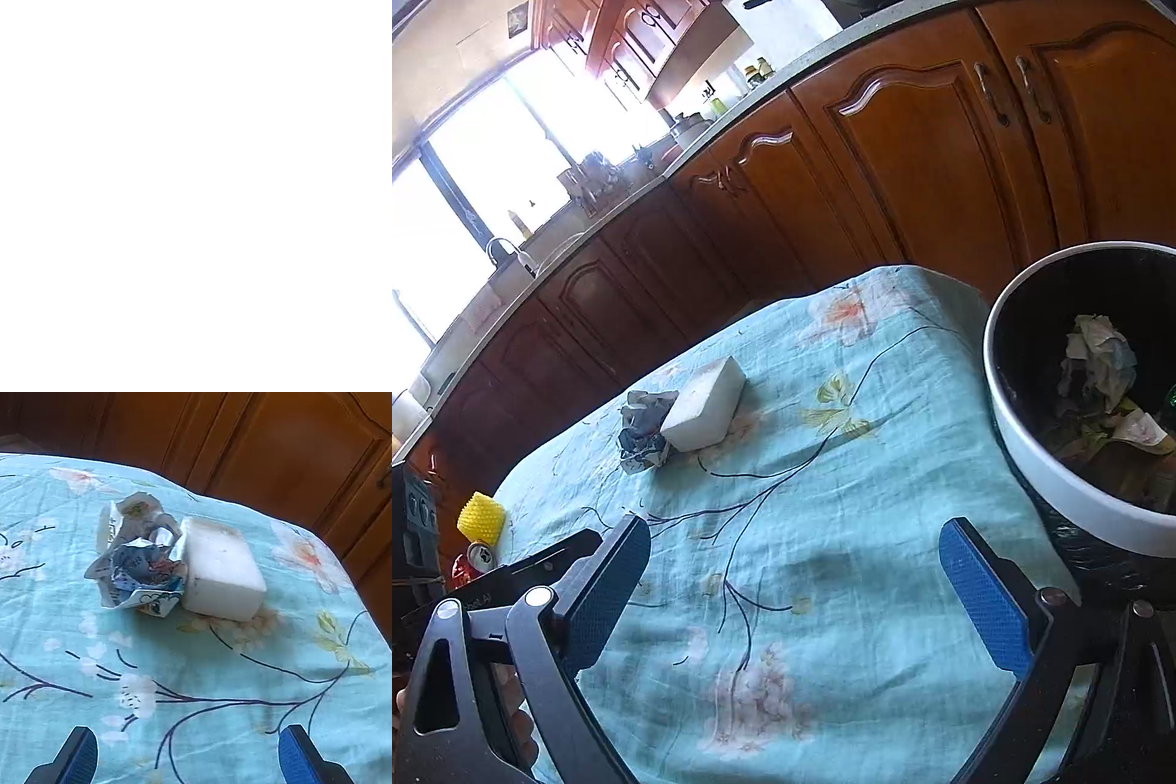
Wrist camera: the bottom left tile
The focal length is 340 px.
<question>So is the foam block near (222, 570) further from the camera than 40 cm, would you say? Return a boolean.</question>
<answer>false</answer>
<question>Is it the case that the point at (363, 488) is closer to the camera than the point at (77, 467)? Return a boolean.</question>
<answer>false</answer>
<question>how far apart the point at (391, 558) and the foam block near (222, 570)
In centimetres, please.</question>
<answer>approx. 65.5 cm</answer>
<question>What's the depth of the point at (67, 575) in this frame? In centimetres, please.</question>
<answer>approx. 21.8 cm</answer>
<question>How far into the scene is the point at (178, 410), counting from the camera? In centimetres, please.</question>
<answer>approx. 89.6 cm</answer>
<question>Less than 18 cm from the camera: is that where the point at (332, 612) is? Return a boolean.</question>
<answer>false</answer>
<question>What's the distance from my viewpoint to the point at (391, 558)? In centimetres, please.</question>
<answer>approx. 71.3 cm</answer>
<question>Work out how far the point at (33, 430) is from the camera's viewpoint. In centimetres, please.</question>
<answer>approx. 127.1 cm</answer>
